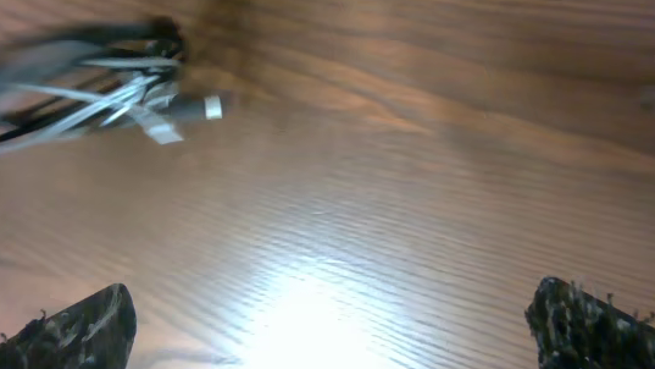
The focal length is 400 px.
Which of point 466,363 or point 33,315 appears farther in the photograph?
point 33,315

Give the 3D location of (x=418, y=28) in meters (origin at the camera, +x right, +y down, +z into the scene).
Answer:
(0.056, -0.095, 0.240)

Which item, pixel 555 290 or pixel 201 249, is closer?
pixel 555 290

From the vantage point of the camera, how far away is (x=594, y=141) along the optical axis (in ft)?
0.70

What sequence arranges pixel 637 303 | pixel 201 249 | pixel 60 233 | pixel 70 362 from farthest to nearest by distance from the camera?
1. pixel 60 233
2. pixel 201 249
3. pixel 637 303
4. pixel 70 362

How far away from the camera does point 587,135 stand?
21.4cm

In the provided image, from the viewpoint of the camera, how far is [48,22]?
32.7 centimetres

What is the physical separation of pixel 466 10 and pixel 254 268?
21.0cm

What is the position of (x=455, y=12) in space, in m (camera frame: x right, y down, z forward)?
(0.076, -0.102, 0.234)

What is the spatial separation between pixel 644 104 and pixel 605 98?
0.02 m

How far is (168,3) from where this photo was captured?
29.3 cm

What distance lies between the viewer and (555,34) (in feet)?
0.72

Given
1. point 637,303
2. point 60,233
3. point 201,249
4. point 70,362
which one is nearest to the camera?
point 70,362

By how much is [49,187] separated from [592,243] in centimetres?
39.1

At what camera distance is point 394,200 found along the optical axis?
243mm

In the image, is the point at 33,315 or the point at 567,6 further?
the point at 33,315

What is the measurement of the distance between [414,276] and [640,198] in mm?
126

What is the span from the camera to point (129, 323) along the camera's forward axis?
0.10m

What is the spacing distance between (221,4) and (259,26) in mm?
36

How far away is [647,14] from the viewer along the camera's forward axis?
20.6cm

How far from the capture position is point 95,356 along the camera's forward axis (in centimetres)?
8.2

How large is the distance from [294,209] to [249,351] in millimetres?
102

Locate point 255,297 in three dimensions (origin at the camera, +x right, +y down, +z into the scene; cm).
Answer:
(-4.9, 7.7, 26.9)
